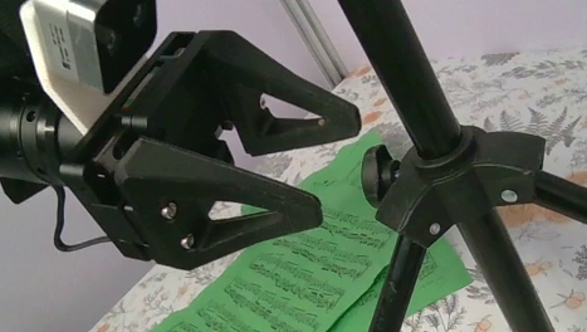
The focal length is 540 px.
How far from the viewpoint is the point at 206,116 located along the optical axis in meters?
0.27

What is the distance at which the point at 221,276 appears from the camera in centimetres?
63.8

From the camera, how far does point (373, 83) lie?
86.5 centimetres

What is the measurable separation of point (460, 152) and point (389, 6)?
6.1 centimetres

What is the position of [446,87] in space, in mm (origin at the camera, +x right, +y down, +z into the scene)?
(207, -105, 726)

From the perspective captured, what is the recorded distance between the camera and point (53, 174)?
269 millimetres

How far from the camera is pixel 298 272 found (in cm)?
57.2

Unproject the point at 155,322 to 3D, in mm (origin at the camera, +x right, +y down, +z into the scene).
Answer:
(-170, 194, 662)

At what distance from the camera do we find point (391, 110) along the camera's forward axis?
2.495ft

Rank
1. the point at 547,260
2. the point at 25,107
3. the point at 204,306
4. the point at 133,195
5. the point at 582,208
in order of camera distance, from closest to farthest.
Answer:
the point at 582,208 → the point at 133,195 → the point at 25,107 → the point at 547,260 → the point at 204,306

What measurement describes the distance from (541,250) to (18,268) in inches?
25.79

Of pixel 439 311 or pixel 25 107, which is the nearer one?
pixel 25 107

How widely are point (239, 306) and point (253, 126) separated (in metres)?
0.35

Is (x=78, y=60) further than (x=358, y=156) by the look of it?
No

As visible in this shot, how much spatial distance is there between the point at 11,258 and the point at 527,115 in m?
0.67

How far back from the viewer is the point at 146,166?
0.21 metres

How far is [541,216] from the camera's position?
17.81 inches

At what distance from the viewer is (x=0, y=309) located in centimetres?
72.8

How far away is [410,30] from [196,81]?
0.361ft

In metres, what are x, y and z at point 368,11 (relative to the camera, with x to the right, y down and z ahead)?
(0.025, -0.050, 0.180)

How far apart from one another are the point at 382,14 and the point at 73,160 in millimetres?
134

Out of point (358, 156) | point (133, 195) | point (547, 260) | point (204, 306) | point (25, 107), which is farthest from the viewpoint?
point (358, 156)
